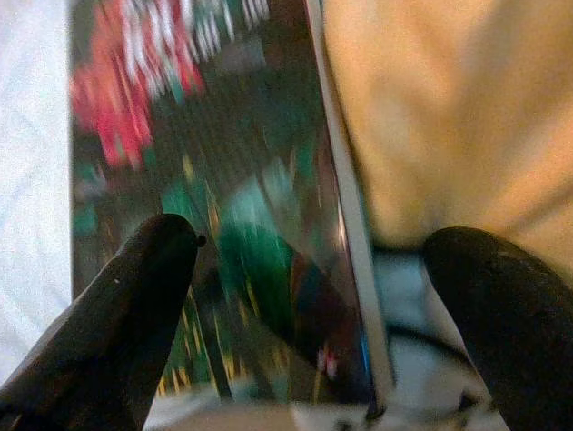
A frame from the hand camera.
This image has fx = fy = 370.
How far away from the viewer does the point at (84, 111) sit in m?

0.160

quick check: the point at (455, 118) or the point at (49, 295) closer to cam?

point at (455, 118)

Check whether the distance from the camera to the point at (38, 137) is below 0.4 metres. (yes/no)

yes

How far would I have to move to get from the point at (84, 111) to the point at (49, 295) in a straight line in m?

0.086

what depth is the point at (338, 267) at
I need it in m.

0.093

